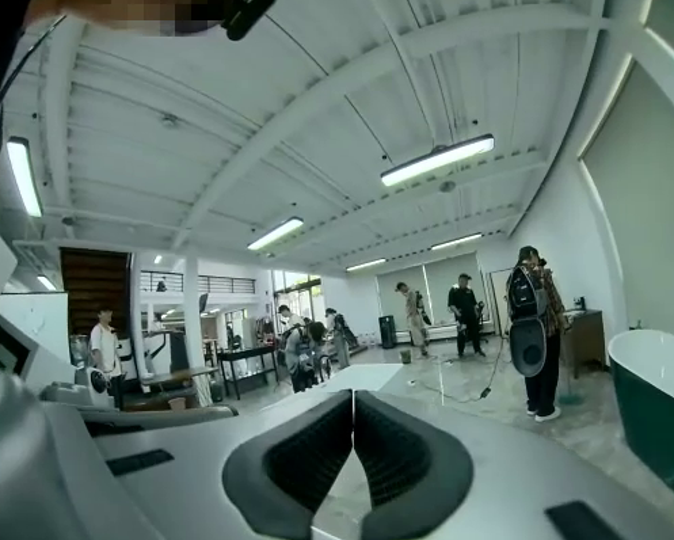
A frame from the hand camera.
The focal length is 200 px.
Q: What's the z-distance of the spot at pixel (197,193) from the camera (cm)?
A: About 234.2 centimeters.
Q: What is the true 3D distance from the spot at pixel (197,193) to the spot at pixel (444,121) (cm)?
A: About 294.3 centimeters.
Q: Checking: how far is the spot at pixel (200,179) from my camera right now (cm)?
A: About 213.8 centimeters.
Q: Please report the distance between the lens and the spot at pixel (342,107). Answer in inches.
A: About 62.5 inches.
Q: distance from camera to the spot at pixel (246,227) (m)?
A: About 3.404 meters.
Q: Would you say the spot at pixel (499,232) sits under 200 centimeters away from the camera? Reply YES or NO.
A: NO.
